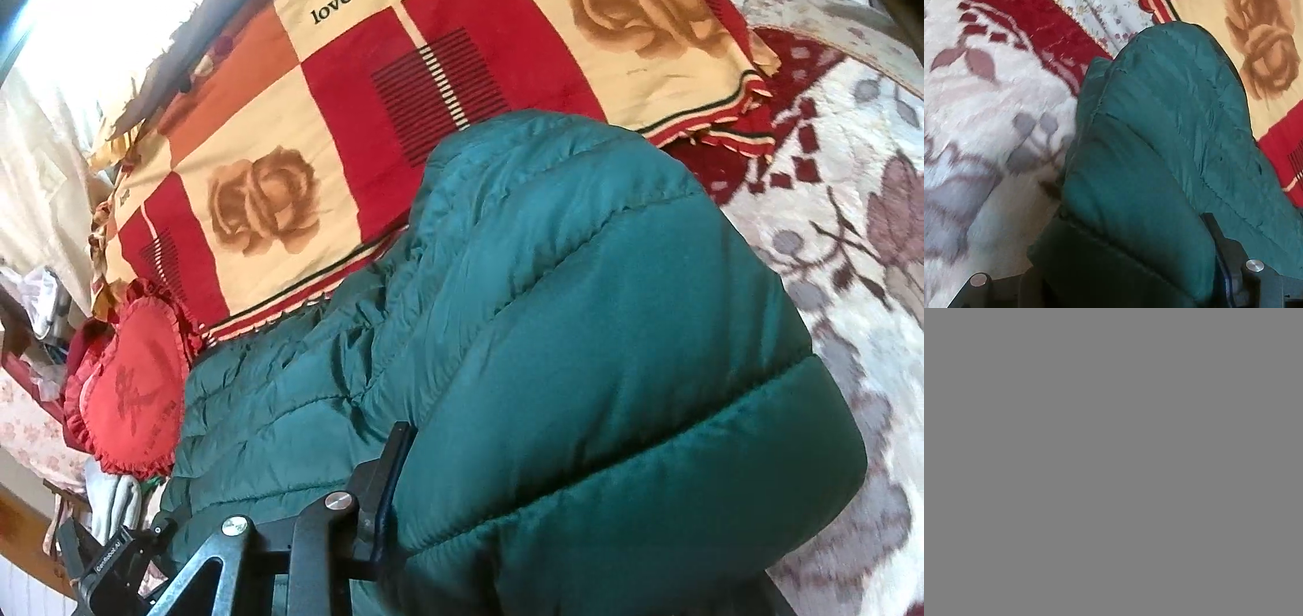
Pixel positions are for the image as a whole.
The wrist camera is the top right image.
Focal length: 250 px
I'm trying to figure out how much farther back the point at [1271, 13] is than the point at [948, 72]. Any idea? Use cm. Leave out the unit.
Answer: 12.8
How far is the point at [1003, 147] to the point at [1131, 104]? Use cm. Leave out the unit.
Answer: 10.3
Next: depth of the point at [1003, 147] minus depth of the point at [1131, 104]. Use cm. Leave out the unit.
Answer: 4.6
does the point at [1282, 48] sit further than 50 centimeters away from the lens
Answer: no
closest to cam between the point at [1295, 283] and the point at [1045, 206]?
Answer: point at [1295, 283]
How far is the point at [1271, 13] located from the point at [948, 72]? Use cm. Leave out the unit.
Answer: 46.7
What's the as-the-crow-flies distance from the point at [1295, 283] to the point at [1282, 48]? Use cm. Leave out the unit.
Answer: 42.3
